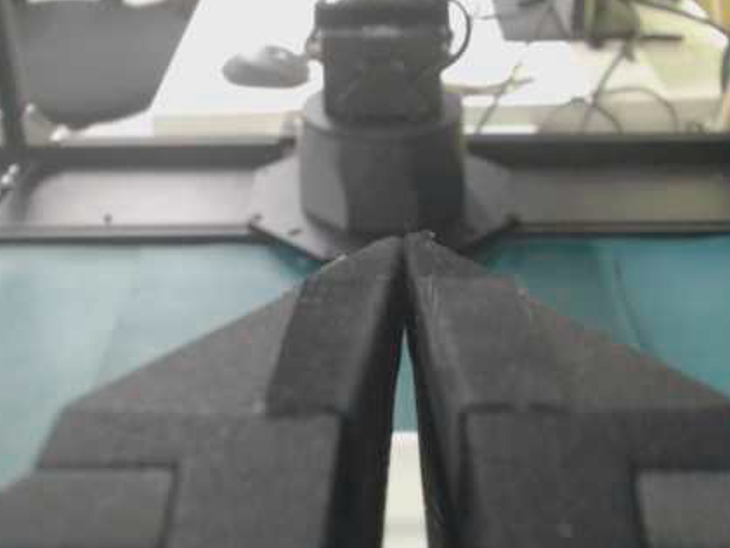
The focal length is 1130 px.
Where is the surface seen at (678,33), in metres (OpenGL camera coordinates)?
(0.394, 0.301, -1.402)

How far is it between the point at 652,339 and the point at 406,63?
23.7 cm

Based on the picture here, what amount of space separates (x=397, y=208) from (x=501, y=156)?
181mm

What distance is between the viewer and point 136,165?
0.91 m

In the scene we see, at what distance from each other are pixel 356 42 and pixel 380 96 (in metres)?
0.04

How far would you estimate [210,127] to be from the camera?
111.8cm

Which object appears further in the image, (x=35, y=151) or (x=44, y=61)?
(x=44, y=61)

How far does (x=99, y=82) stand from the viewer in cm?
168.2

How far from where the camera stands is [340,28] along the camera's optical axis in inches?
28.53

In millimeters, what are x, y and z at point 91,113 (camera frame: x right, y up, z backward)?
(-402, 236, -1656)

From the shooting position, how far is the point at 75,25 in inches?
74.85

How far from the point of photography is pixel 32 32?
187.2 centimetres

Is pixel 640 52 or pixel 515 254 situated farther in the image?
pixel 640 52

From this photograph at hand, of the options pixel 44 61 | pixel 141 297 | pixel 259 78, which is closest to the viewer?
pixel 141 297

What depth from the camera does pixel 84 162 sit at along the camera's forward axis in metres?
0.92

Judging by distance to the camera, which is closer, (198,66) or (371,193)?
(371,193)

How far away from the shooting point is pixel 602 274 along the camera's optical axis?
2.460 feet

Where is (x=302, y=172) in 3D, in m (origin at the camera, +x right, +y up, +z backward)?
(-0.044, 0.072, -0.794)

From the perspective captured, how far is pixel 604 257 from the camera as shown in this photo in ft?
2.53

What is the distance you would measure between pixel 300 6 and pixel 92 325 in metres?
0.77

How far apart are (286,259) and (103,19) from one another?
1280 mm

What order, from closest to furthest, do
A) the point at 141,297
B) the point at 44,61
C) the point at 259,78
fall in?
the point at 141,297 < the point at 259,78 < the point at 44,61

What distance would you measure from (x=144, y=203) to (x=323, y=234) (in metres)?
0.16
